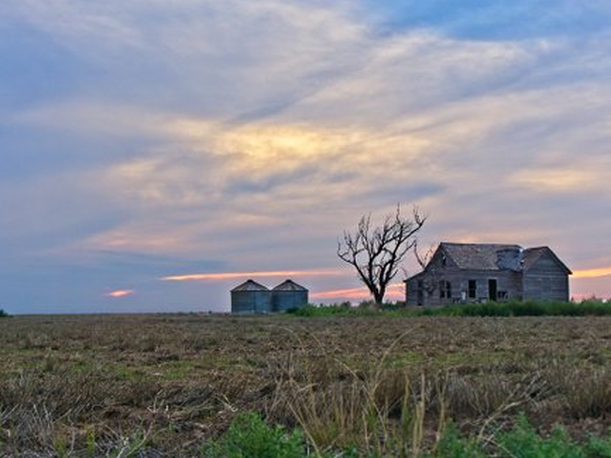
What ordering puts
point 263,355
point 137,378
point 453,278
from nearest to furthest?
point 137,378
point 263,355
point 453,278

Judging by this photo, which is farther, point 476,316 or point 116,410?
point 476,316

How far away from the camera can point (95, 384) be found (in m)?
8.71

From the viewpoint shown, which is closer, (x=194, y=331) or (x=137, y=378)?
(x=137, y=378)

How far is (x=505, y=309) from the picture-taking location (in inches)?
1998

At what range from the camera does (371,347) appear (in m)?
16.1

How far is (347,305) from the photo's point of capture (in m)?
64.9

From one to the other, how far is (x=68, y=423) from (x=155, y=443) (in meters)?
1.12

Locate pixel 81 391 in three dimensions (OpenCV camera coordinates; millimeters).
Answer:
(-2090, 1512, 8297)

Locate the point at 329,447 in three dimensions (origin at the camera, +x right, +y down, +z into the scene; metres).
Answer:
(0.16, 1.49, 6.18)

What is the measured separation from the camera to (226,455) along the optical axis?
5.85 meters

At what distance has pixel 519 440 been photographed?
19.6 ft

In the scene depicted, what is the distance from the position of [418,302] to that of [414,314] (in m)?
27.3

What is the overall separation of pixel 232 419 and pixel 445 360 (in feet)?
20.4

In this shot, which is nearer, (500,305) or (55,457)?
(55,457)

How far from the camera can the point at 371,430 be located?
6830 millimetres

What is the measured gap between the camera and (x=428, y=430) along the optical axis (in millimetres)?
7042

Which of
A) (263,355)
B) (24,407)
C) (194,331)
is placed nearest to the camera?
(24,407)

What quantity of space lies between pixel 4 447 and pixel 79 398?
1.94 meters

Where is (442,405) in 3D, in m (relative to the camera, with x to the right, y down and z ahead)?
(0.82, 1.06, 5.44)

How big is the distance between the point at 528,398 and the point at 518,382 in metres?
0.93

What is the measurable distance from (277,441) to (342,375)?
448 centimetres

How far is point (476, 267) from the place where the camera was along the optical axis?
235ft
